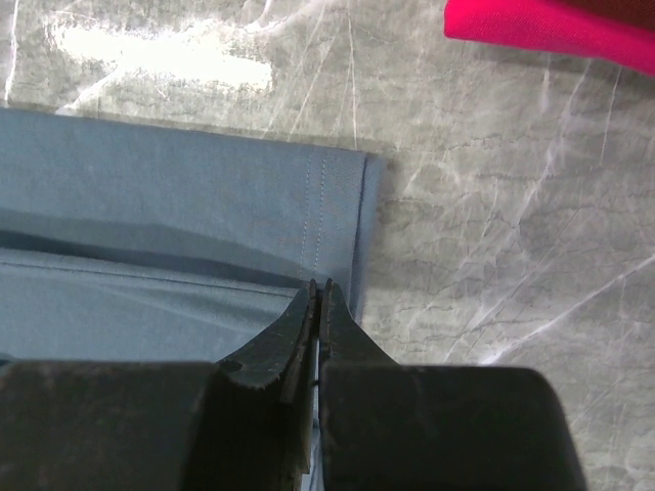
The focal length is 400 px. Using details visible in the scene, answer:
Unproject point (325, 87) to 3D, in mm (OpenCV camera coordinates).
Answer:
(-4, -63, 161)

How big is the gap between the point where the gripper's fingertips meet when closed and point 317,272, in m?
0.033

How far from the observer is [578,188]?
0.539 feet

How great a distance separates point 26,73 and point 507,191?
21.0cm

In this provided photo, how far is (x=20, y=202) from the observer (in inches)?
7.37

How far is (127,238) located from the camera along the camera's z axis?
188mm

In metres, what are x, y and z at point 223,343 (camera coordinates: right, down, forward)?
(-0.056, 0.050, 0.201)

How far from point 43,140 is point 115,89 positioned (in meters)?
0.043

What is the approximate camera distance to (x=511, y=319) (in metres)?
0.186

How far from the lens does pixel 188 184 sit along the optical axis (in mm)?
177

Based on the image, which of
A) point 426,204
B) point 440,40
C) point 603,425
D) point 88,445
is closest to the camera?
point 88,445

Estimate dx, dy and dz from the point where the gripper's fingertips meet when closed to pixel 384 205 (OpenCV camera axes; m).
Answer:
(0.026, -0.035, 0.025)

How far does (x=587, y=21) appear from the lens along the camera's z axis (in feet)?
0.328

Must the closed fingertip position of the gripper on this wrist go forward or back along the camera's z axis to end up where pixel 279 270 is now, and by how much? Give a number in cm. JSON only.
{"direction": "forward", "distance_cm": 3.5}

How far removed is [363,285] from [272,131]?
0.079 m

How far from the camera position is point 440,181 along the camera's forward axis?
16.8 centimetres

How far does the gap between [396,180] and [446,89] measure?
0.133 feet

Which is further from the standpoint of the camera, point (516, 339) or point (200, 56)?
point (516, 339)

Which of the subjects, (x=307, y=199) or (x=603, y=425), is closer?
(x=307, y=199)

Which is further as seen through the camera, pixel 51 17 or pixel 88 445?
pixel 51 17

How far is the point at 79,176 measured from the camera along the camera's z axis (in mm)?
181

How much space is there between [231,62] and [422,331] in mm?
145

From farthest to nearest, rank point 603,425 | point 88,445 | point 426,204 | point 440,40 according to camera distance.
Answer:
point 603,425
point 426,204
point 440,40
point 88,445

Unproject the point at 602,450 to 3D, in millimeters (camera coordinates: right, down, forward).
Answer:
(137, 107, 205)

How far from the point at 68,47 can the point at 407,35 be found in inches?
5.48

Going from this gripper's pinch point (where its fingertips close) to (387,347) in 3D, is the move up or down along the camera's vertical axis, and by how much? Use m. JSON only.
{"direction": "down", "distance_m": 0.032}

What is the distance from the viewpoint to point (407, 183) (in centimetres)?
17.0
